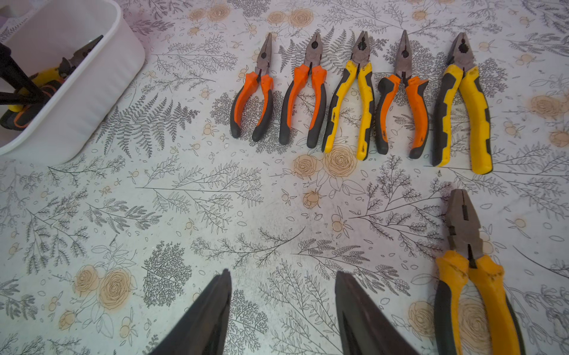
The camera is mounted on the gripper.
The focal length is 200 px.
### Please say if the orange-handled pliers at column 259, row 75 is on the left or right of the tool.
left

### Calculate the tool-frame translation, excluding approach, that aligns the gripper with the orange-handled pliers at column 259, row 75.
left by 3.1 cm; up by 7.7 cm

